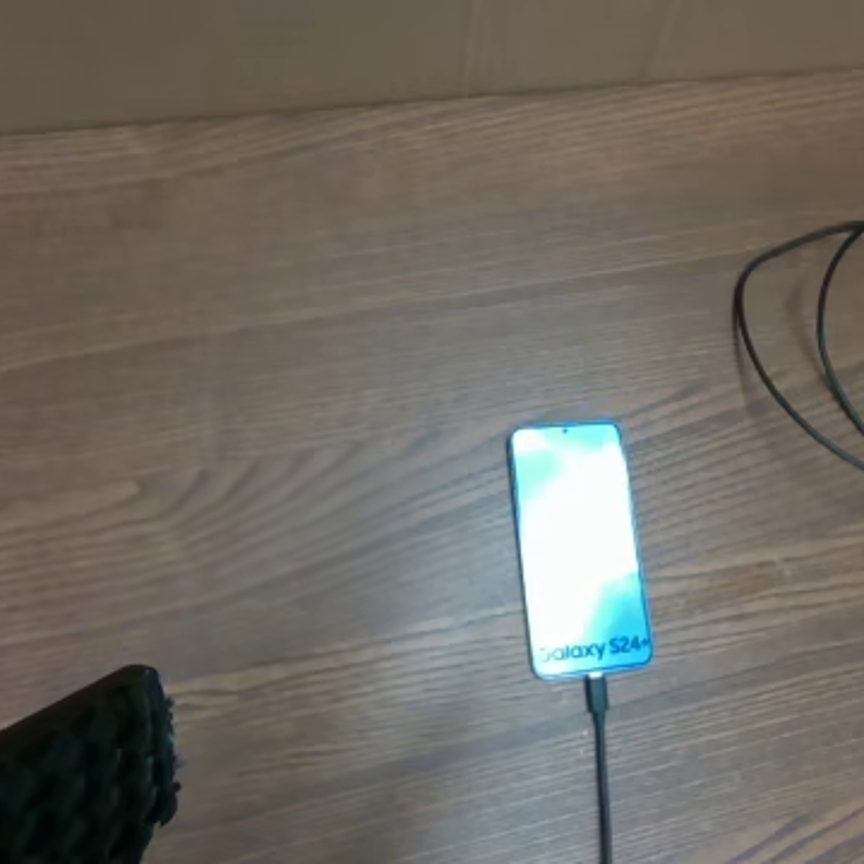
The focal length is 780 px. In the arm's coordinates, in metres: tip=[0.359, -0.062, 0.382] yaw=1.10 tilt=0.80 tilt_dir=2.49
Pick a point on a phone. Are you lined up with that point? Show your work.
Phone: pixel (574, 514)
Going straight down, the gripper lands at: (420, 697)
Gap right in the image ≈ 0.091 m
Gap up in the image ≈ 0.112 m
Image right, in the arm's axes = (cos(yaw), sin(yaw)) = (cos(1.10), sin(1.10)) = (0.454, 0.891)
Image up, in the arm's axes = (-sin(yaw), cos(yaw)) = (-0.891, 0.454)
Move = gap right * image right + gap up * image up = 0.091 * (0.454, 0.891) + 0.112 * (-0.891, 0.454) = (-0.058, 0.132) m
Goal = tip + move = (0.359, -0.062) + (-0.058, 0.132) = (0.301, 0.070) m
Distance to move = sqrt((-0.058)^2 + 0.132^2) = 0.144 m
Lined up (within 0.02 m)? 0.144 >= 0.02, so no
